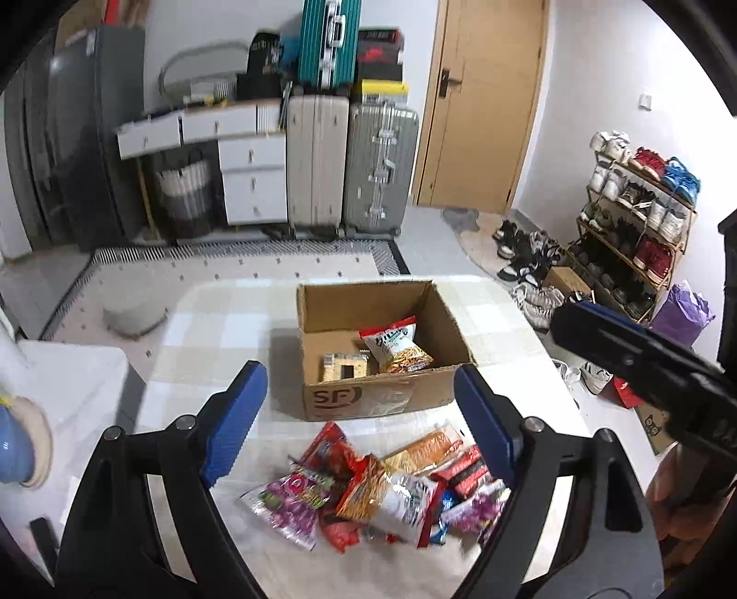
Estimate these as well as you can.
What's the camera's distance to the tabletop near <221, 323>?
44.9 centimeters

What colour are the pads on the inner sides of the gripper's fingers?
Blue

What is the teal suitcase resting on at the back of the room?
Two upright larger suitcases

i need the depth for the cardboard box near <378, 396>
30.9 centimeters

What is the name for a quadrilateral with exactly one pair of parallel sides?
A trapezoid (or trapezium)

What depth would a depth sensor at the camera report for the spot near <399, 343>?
37.6 centimeters

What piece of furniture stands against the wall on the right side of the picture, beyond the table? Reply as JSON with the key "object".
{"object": "shoe rack"}

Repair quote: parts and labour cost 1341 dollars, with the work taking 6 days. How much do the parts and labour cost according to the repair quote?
The parts and labour cost 1341 dollars.

